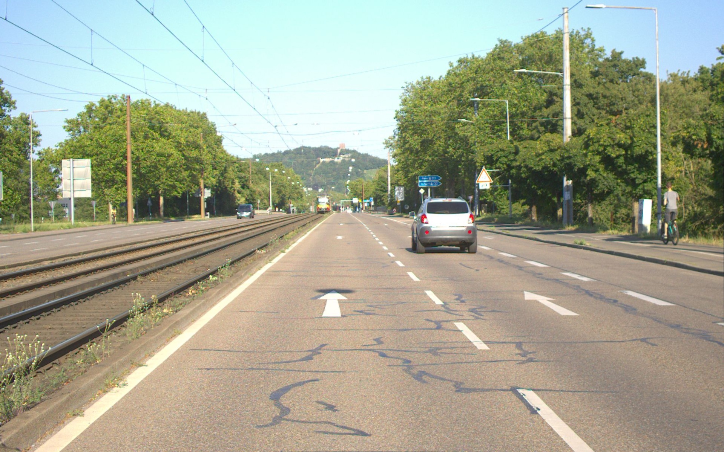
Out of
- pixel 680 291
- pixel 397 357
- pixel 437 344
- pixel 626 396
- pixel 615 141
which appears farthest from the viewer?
pixel 615 141

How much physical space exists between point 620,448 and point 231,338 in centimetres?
692

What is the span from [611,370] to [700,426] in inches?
117

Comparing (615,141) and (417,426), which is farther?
(615,141)

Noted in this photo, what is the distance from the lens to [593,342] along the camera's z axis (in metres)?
14.0

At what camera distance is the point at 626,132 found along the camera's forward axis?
50.2m

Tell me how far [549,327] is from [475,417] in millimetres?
6507

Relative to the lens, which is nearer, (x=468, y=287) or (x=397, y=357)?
(x=397, y=357)

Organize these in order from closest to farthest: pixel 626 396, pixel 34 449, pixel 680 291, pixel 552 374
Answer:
pixel 34 449 < pixel 626 396 < pixel 552 374 < pixel 680 291

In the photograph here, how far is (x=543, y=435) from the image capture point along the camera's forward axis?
845 centimetres

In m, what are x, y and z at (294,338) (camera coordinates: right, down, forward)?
(-0.72, 1.29, 14.30)

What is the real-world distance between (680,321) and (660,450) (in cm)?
896

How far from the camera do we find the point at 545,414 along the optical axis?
9093 mm

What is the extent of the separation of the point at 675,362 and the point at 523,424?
4.04 meters

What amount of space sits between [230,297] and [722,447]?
40.6 ft

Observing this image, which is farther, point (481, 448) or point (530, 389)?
point (530, 389)

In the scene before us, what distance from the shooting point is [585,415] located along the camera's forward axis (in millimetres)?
9206

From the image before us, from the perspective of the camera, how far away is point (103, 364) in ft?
40.4

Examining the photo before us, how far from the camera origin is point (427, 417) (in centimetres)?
908

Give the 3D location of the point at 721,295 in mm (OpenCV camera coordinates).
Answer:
(5819, 1181, 20762)

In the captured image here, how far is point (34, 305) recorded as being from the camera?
20180 mm

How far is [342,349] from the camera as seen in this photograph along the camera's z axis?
43.1ft

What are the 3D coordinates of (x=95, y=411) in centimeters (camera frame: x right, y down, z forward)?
(-188, 135, 920)
